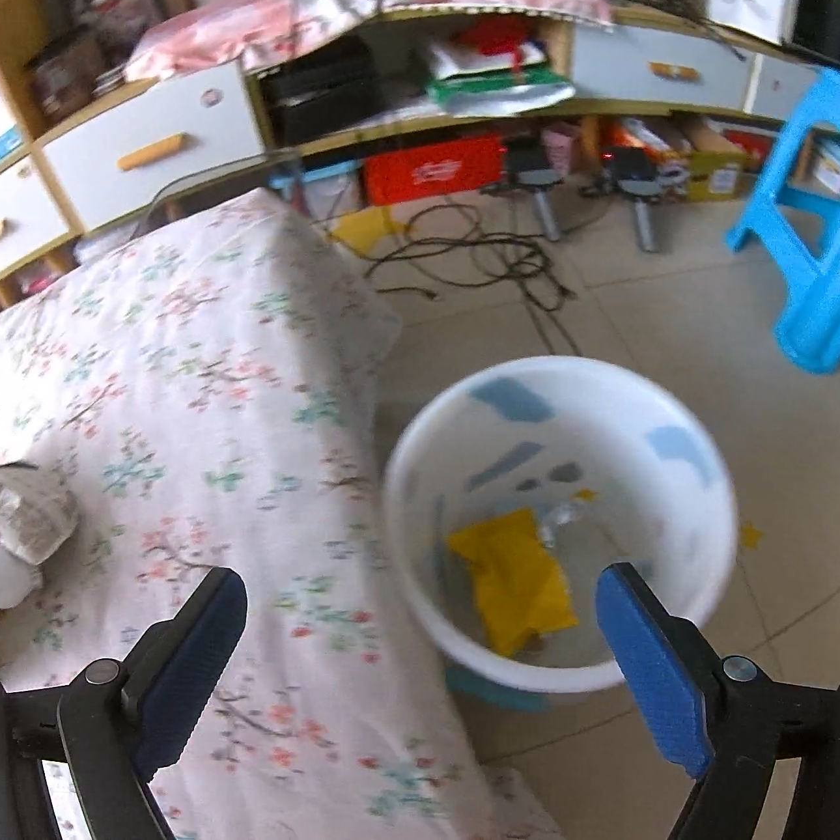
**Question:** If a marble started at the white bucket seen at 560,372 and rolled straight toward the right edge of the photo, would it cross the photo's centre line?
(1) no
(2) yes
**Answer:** (1) no

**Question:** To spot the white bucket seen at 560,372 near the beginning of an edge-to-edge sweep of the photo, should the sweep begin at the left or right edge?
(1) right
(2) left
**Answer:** (1) right

